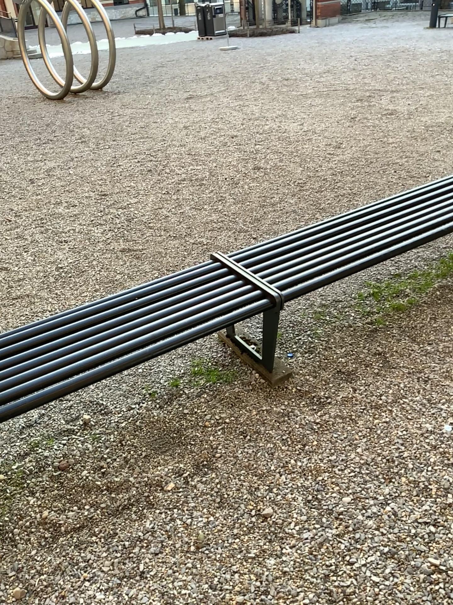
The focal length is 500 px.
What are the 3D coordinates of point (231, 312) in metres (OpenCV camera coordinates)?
(0.02, 0.07, 2.06)

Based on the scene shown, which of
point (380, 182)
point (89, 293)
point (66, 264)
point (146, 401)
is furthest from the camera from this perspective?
point (380, 182)

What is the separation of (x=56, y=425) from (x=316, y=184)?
3259 millimetres

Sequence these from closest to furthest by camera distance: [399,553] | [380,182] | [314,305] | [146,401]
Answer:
[399,553], [146,401], [314,305], [380,182]

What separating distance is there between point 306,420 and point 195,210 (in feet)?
8.48

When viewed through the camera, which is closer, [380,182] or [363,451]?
[363,451]

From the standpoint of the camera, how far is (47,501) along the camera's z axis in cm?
184

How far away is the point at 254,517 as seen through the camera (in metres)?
1.71

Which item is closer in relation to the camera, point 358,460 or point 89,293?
point 358,460

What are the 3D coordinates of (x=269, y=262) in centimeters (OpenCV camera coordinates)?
(20, -16, 233)

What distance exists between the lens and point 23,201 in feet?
15.7

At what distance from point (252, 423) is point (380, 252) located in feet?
3.33

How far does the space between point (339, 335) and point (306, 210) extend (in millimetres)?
1786

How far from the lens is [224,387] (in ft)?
7.66

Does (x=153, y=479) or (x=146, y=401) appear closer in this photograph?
(x=153, y=479)

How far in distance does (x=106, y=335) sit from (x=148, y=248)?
1895 mm

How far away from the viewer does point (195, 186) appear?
476 centimetres

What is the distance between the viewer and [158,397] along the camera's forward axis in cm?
231

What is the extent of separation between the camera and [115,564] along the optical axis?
5.26 feet

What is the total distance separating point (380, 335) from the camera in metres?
2.57

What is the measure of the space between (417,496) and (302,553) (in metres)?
0.46

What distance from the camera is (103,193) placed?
480 centimetres

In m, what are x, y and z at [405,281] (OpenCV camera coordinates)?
(1.07, -0.09, 2.94)
